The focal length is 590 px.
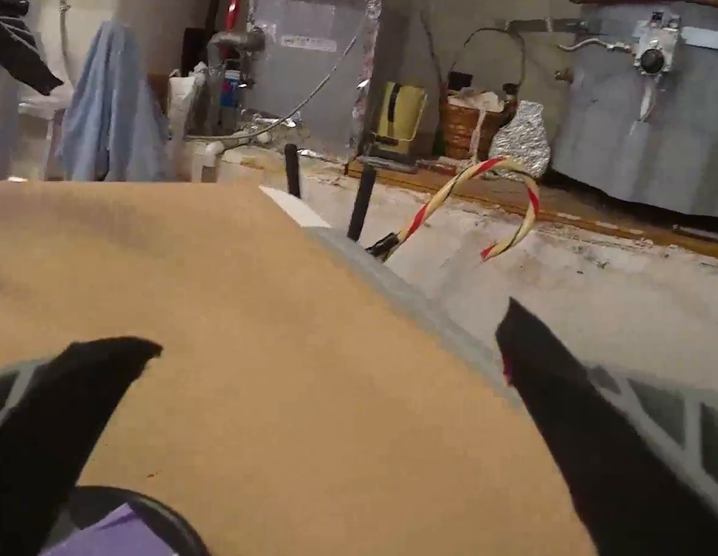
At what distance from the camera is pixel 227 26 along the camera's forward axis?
1.603 metres

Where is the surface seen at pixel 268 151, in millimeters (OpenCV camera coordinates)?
(-233, -324, 1481)

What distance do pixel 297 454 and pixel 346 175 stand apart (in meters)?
1.191

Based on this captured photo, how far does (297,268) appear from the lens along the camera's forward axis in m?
0.379

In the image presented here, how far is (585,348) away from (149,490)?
1.340 metres

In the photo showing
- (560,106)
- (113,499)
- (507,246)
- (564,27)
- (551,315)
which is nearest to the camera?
(113,499)

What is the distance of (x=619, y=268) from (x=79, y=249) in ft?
3.986

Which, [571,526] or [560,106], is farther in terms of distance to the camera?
[560,106]

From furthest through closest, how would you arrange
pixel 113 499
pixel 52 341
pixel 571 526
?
pixel 52 341 > pixel 571 526 > pixel 113 499

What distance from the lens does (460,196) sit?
134.9 cm

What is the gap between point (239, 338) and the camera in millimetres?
294

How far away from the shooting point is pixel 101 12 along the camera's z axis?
1.352 m

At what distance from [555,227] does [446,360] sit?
1.082 metres

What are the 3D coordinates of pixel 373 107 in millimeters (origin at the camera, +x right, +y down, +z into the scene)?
(45, -460, 1549)

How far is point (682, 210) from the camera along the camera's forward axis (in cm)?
130.8

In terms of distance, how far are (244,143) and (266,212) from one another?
111.2 cm

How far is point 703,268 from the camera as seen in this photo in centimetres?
127.1

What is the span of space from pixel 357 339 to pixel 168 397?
105mm

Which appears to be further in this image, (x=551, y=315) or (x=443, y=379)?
(x=551, y=315)

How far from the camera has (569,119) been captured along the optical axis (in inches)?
59.82

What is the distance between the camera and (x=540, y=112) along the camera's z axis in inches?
61.48

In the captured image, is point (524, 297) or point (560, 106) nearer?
point (524, 297)

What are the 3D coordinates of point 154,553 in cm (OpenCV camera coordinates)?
(-5.7, 8.0, 16.5)
